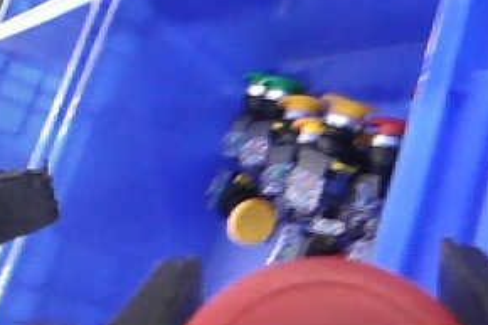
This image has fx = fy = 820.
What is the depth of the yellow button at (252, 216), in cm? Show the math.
Physical span ≈ 3.3 cm
Edges: (252, 199), (252, 243)
Apparent span = 243 - 199 = 44 px
Distance = focal length × physical span / apparent span = 820 × 3.3 / 44 = 61.5 cm
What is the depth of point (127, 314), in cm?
9.6
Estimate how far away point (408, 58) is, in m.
0.582
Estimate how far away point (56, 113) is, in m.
0.666
